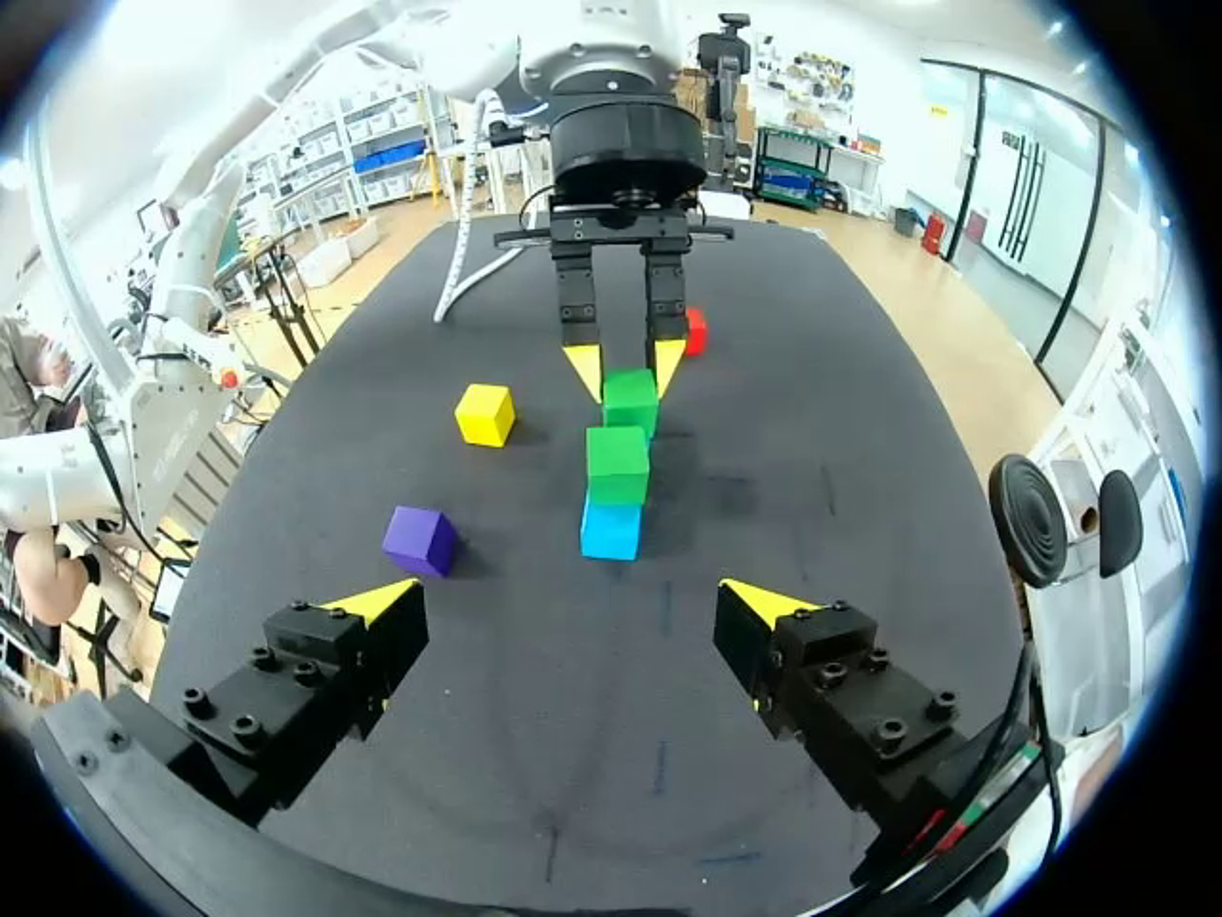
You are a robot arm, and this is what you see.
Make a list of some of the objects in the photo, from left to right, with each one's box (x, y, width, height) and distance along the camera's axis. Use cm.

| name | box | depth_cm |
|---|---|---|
| purple cube | [382, 506, 76, 71] | 20.1 |
| blue storage bin | [382, 139, 44, 25] | 317.3 |
| yellow cube | [454, 384, 62, 63] | 26.0 |
| blue cube | [580, 497, 62, 65] | 20.9 |
| green cube | [586, 426, 63, 80] | 19.5 |
| green cube | [603, 369, 56, 70] | 22.2 |
| red cube | [684, 308, 24, 49] | 32.4 |

